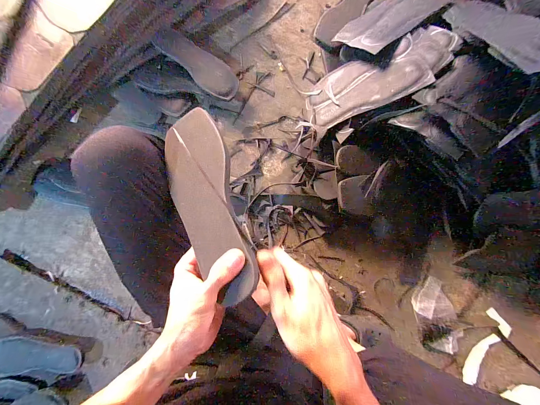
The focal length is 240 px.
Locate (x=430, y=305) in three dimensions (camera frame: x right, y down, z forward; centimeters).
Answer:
(42.6, 27.3, 62.4)

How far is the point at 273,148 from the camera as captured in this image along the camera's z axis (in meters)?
0.66

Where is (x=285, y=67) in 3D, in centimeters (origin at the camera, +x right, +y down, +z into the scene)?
(4.5, -38.7, 67.4)

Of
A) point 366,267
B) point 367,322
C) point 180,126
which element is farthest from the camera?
point 366,267

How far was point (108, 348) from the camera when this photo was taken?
60.6 cm

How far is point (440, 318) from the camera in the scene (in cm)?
62.7

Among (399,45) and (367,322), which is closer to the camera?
(399,45)

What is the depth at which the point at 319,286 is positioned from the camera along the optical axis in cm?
28.3

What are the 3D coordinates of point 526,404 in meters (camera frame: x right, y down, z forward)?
(0.645, 0.507, 0.592)

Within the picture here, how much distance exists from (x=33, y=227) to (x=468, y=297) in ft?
3.91

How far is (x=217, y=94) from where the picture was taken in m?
0.66

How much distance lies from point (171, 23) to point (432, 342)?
1.08 metres

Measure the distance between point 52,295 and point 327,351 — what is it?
2.430 feet

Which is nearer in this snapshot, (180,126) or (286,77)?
(180,126)

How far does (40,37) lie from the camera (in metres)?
0.54

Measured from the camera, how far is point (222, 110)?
0.66m

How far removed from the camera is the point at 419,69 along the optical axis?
47.2cm

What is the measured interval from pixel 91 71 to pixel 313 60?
583 millimetres

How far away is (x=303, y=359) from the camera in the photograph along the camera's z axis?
0.813 ft

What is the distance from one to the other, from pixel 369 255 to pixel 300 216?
0.22m

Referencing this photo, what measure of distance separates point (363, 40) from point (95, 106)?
2.345ft

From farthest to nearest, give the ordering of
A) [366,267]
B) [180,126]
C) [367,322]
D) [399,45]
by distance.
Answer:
[366,267] > [367,322] > [399,45] > [180,126]
